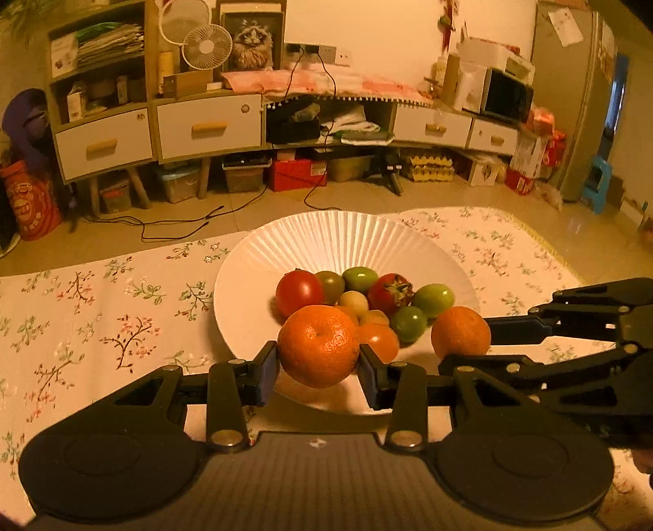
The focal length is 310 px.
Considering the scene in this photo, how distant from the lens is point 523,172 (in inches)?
48.30

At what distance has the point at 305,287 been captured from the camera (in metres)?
0.186

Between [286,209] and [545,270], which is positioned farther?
[286,209]

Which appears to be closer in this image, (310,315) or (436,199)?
(310,315)

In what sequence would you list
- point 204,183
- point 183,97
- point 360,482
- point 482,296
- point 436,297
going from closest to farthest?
point 360,482, point 436,297, point 482,296, point 183,97, point 204,183

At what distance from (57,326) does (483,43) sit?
60.39 inches

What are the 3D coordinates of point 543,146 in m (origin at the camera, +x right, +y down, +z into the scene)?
(1.151, -0.672, 1.110)

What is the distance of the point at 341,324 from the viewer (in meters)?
0.122

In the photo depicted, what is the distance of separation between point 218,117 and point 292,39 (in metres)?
0.446

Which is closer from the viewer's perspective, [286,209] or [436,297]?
[436,297]

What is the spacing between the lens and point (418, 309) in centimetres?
18.2

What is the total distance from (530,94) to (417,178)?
0.798 m

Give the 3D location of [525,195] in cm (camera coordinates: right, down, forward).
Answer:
(110.2, -44.4, 128.9)

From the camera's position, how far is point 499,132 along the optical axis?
1.111 metres

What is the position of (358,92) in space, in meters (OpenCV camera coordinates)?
(0.135, -0.608, 0.847)

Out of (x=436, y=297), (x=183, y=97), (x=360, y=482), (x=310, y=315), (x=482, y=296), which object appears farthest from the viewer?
(x=183, y=97)

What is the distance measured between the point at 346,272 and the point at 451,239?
15.8 centimetres

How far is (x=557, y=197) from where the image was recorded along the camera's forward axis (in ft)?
4.018

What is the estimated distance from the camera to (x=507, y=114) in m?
1.042

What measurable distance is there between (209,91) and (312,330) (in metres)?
0.888

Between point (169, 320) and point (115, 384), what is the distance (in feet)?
0.210

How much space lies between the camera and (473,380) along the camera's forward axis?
80mm

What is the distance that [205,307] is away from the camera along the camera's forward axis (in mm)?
215
